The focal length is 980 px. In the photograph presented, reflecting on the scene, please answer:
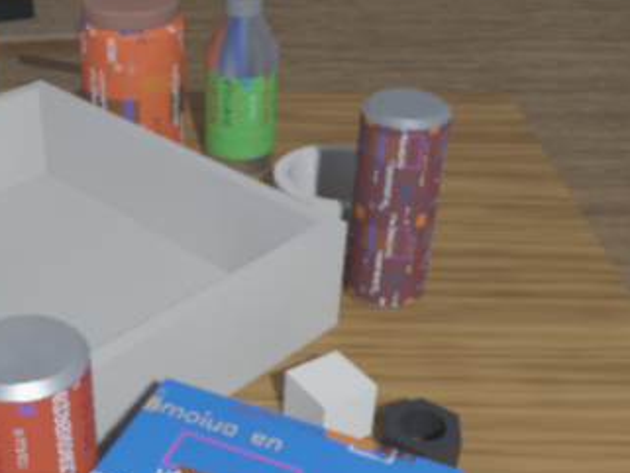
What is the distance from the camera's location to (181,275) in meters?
0.655

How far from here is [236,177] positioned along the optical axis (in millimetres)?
626

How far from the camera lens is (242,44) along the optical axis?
73.5 cm

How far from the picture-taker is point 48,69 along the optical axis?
2.501 metres

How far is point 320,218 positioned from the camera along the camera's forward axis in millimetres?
589

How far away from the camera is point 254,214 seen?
2.039 ft

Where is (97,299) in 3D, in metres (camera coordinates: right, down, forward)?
(-0.142, 0.041, 0.625)

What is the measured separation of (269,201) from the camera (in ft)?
1.992

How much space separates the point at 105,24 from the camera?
72.9 cm

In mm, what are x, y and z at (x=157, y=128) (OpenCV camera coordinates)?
(-126, -87, 777)

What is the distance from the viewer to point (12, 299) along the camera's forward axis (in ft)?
2.027
